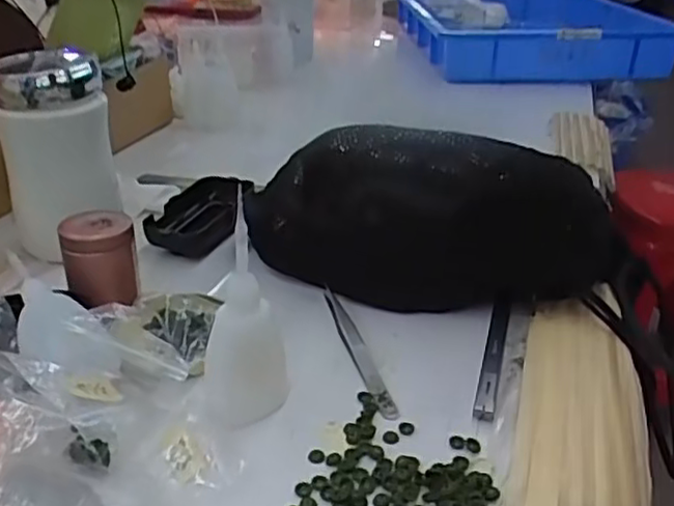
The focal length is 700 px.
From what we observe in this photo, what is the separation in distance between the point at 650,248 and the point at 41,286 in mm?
1292

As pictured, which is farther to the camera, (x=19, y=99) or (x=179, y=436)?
(x=19, y=99)

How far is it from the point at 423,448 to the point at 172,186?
0.356m

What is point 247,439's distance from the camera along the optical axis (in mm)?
352

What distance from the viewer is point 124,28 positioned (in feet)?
2.226

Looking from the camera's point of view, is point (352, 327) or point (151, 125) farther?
point (151, 125)

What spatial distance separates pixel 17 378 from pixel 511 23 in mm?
893

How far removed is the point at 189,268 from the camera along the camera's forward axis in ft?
1.746

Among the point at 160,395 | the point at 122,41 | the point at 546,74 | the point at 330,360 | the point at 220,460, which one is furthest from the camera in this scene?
the point at 546,74

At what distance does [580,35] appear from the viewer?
3.356ft

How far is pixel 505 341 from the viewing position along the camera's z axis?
0.441 m

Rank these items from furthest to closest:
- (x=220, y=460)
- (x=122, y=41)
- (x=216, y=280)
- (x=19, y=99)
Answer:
(x=122, y=41), (x=216, y=280), (x=19, y=99), (x=220, y=460)

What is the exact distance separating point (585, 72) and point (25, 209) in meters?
0.828

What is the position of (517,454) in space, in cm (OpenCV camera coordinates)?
(9.2, 10.2, 35.4)

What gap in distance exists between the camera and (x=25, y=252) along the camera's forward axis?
0.521 metres

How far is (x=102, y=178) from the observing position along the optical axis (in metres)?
0.518

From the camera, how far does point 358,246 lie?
0.484 m

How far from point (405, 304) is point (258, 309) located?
0.547 ft

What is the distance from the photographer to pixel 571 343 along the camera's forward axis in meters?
0.434

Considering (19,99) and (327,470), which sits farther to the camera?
(19,99)

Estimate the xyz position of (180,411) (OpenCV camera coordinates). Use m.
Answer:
(-0.085, 0.086, 0.379)

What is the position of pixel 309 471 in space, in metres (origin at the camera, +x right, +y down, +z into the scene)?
(-0.013, 0.107, 0.342)

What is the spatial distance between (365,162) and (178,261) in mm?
165
